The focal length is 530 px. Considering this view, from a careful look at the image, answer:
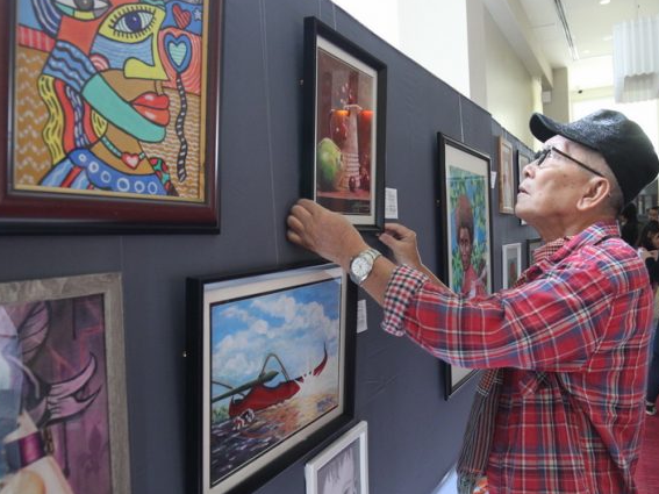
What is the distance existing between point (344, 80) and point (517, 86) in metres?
6.42

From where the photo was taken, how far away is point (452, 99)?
7.59ft

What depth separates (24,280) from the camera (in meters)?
0.67

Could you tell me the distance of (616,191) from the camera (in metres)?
1.33

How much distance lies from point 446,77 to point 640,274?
255 centimetres

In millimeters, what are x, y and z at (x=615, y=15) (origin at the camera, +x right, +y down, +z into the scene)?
(3807, -3078, 6862)

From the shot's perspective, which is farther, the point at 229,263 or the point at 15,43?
the point at 229,263

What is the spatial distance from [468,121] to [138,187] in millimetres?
2067

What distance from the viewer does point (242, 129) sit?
3.48 ft

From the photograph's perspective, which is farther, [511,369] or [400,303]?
[511,369]

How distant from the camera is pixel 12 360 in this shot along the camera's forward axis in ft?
2.14

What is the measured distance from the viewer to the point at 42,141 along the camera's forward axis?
26.6 inches

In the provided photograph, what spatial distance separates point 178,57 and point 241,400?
2.07ft

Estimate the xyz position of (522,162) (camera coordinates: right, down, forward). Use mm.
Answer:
(1343, -589, 3600)

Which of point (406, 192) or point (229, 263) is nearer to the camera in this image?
point (229, 263)

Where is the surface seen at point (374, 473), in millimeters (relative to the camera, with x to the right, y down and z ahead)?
(140, 698, 1601)

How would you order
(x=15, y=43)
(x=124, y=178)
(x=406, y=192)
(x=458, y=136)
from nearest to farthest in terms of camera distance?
(x=15, y=43) → (x=124, y=178) → (x=406, y=192) → (x=458, y=136)

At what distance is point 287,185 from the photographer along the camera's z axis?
121 cm

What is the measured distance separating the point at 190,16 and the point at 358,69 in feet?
2.07

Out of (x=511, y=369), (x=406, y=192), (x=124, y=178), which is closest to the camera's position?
(x=124, y=178)

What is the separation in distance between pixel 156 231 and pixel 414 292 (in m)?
0.49

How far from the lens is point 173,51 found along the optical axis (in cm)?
86

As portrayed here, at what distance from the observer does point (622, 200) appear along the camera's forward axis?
1.35 m
